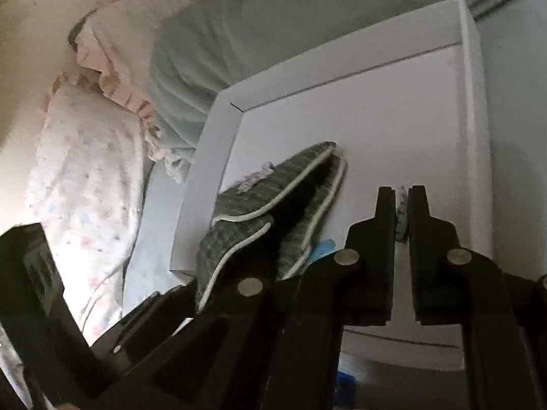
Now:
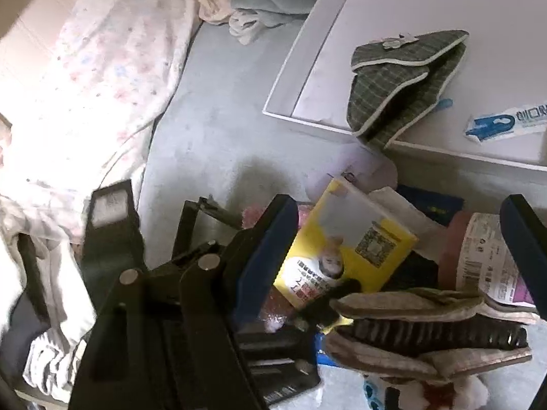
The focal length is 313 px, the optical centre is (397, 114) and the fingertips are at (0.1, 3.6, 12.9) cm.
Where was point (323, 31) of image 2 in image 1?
[216, 171]
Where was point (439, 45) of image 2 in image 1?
[288, 177]
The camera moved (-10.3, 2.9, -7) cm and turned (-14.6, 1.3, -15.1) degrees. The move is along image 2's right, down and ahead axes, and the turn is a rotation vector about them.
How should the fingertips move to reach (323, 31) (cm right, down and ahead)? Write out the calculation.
Match in image 1: (216, 171)
Lens distortion: too large to triangulate
Depth by eye ≈ 33.7 cm
Right of the camera ≈ -8.3 cm
Down from the camera ≈ -9.2 cm
Offset = (right, down, depth) − fingertips = (-8.3, -9.2, 33.7) − (0.1, 3.6, 12.9) = (-8.4, -12.8, 20.8) cm
Between the fingers? no
